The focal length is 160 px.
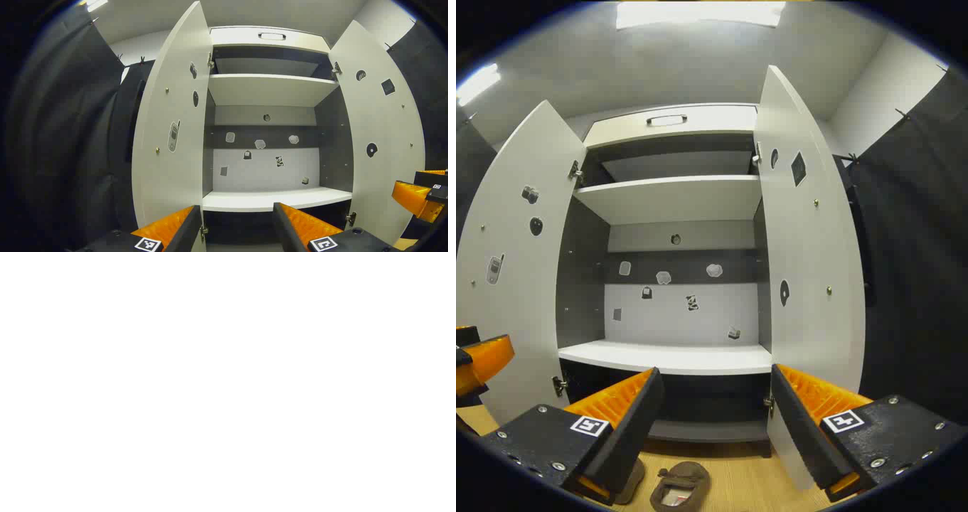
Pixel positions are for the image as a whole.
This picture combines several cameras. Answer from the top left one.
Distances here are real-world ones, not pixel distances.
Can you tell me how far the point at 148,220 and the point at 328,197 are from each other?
1.508 feet

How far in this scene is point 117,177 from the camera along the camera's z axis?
0.706m

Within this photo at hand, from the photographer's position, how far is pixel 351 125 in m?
0.366

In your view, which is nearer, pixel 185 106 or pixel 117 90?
pixel 185 106

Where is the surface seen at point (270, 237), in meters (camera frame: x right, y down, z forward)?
(0.156, 0.449, 0.392)

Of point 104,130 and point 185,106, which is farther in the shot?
point 104,130

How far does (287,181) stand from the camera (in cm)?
60.4

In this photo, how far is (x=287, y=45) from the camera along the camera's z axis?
0.531 meters

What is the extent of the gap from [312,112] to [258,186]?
1.589ft

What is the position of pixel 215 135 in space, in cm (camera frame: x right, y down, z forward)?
(-4.0, 5.1, 70.9)

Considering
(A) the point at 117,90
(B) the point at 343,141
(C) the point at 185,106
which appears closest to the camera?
(C) the point at 185,106

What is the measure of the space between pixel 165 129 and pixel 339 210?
0.613m

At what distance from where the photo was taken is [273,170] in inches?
24.78

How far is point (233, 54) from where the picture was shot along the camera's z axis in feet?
2.085

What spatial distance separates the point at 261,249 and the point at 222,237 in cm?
15.6

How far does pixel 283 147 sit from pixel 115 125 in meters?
0.968

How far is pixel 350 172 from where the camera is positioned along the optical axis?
0.346 m

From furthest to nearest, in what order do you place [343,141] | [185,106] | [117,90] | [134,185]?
[117,90] → [343,141] → [185,106] → [134,185]

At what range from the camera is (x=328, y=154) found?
51.7cm

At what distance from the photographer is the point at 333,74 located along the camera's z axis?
448 mm

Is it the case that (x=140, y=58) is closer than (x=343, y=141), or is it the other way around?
(x=343, y=141)

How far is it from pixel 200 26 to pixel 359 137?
0.619 m

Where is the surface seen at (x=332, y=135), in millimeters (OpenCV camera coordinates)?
(425, 33, 497)
